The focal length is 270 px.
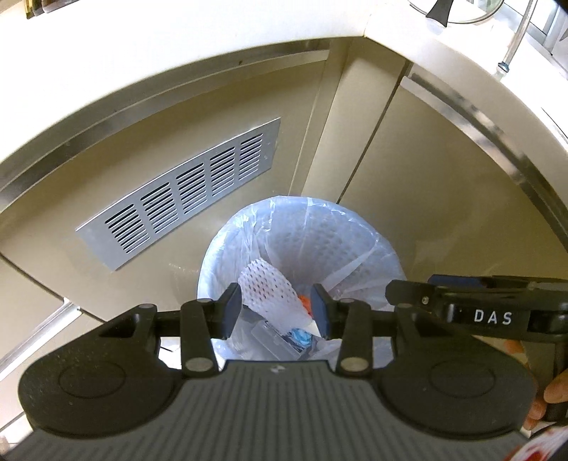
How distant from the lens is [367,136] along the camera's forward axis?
320 millimetres

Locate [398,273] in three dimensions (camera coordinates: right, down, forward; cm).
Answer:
(15.2, 6.1, 30.3)

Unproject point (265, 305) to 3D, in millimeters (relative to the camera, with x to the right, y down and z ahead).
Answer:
(-18, 121, 379)

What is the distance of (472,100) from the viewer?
17.2 centimetres

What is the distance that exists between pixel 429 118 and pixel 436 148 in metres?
0.036

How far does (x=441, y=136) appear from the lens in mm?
239

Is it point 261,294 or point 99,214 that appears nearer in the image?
point 99,214

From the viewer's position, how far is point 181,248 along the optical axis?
0.310 meters

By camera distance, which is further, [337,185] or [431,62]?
[337,185]

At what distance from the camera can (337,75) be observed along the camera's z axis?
0.284m

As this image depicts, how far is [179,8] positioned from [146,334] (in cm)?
14.7

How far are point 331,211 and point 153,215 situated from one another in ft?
0.728

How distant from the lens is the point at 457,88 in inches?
7.00

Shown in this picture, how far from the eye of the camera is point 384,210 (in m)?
0.366

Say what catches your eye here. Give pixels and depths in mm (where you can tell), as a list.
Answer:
- white foam net (265, 287)
- blue wrapper (300, 335): 397 mm
- faucet pipe (519, 37)
- round perforated trash bin (383, 248): 320 mm
- grey vent grille (185, 192): 244 mm

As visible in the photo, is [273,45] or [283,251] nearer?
[273,45]

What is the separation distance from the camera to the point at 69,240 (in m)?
0.164

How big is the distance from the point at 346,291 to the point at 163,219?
0.280 meters
